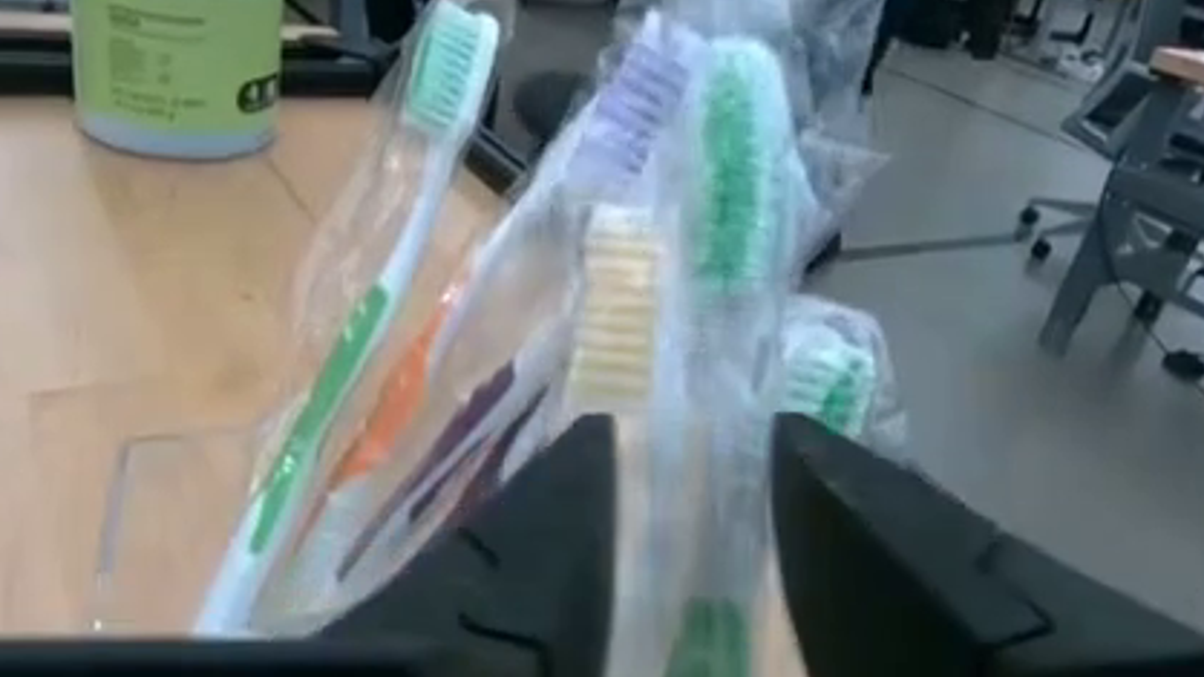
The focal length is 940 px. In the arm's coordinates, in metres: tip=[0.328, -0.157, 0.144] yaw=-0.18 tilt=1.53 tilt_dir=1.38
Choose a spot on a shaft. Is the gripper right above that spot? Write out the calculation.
Shaft: pixel (684, 615)
Spot straight below the gripper: (689, 449)
Error right in the picture ≈ 0.002 m
Error up in the picture ≈ -0.009 m
Picture right, in the arm's axes = (cos(yaw), sin(yaw)) = (cos(-0.18), sin(-0.18)) = (0.984, -0.179)
Picture up, in the arm's axes = (-sin(yaw), cos(yaw)) = (0.179, 0.984)
Move = error right × picture right + error up × picture up = 0.002 × (0.984, -0.179) + (-0.009) × (0.179, 0.984) = (0.000, -0.009) m
Goal = tip + move = (0.328, -0.157) + (0.000, -0.009) = (0.328, -0.166) m
Distance to move = √(0.000² + (-0.009)²) = 0.009 m
Lined up (within 0.02 m)? 0.009 < 0.02, so yes
